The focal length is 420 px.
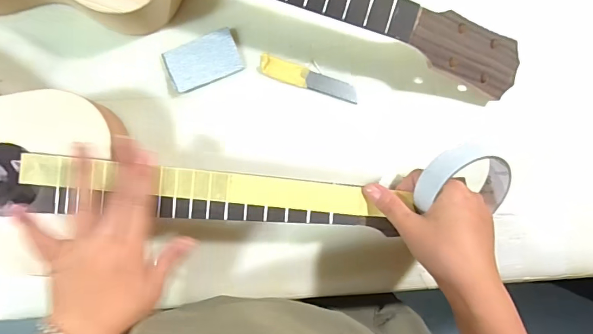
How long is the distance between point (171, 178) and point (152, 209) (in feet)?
0.096

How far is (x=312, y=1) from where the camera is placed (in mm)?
354

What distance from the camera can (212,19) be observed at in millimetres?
410

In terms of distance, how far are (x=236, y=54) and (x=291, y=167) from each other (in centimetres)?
12.4

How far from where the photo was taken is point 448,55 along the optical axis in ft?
1.271

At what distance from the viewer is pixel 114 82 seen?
403 mm

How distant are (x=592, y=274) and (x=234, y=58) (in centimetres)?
43.1

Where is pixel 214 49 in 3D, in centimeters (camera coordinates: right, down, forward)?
(-7.9, -11.2, 40.3)

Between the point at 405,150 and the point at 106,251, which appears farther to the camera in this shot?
the point at 405,150

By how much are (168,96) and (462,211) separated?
0.285m

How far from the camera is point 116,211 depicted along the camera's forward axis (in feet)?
1.060

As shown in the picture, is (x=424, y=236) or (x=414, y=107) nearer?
(x=424, y=236)

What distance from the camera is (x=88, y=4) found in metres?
0.334

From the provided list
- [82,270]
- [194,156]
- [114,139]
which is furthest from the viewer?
[194,156]

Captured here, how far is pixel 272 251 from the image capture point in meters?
0.412

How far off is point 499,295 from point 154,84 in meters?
0.351

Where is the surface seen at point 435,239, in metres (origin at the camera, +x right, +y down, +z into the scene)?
(0.106, 0.055, 0.318)

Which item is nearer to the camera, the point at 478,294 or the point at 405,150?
the point at 478,294

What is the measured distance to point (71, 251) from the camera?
1.012 feet

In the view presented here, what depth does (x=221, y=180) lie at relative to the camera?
1.144ft

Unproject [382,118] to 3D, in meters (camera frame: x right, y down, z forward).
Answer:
(0.086, -0.048, 0.421)

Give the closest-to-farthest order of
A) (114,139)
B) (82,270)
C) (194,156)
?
1. (82,270)
2. (114,139)
3. (194,156)

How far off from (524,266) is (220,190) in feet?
1.061
